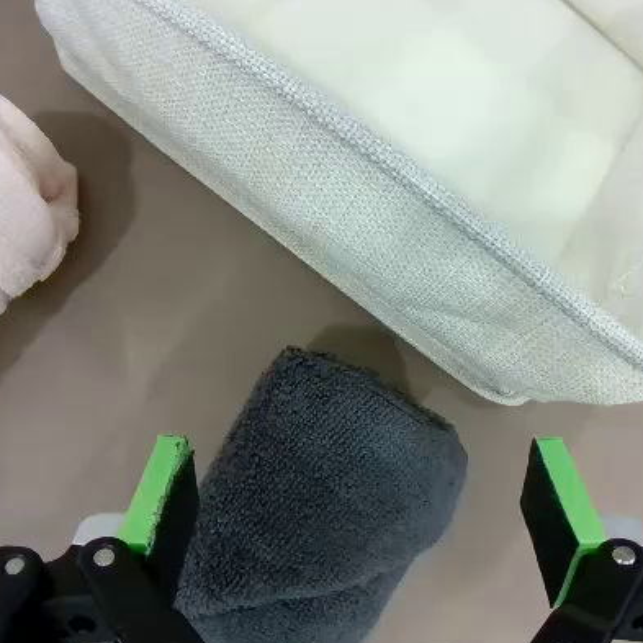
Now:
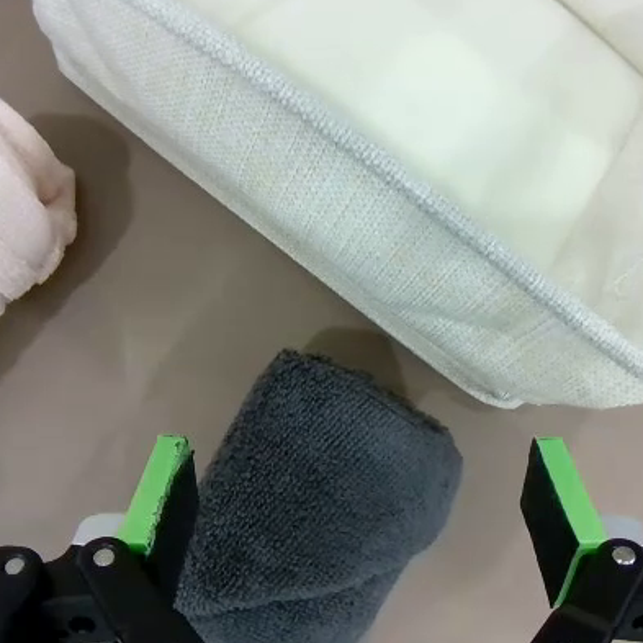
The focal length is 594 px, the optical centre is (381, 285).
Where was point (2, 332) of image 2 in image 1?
[4, 330]
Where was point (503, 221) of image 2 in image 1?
[506, 219]
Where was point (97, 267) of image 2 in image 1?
[99, 265]
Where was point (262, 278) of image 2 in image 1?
[265, 276]
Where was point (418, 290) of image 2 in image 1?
[422, 287]
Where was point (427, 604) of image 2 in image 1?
[431, 603]
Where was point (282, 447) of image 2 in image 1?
[286, 445]
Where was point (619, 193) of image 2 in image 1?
[622, 191]
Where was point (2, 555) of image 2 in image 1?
on the gripper
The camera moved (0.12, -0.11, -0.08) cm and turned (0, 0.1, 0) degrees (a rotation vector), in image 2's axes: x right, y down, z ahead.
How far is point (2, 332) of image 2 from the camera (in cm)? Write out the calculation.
Match in image 1: (4, 330)
Lens distortion: too large to triangulate
Depth ~ 21.8 cm
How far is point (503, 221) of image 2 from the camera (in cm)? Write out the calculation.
Match in image 1: (506, 219)
Lens distortion: small
Without the rotation = (506, 219) rotated by (0, -0.1, 0) degrees = (505, 219)
Disparity in x = 505 - 503 = 2 px, too small to triangulate
Depth ~ 26.9 cm
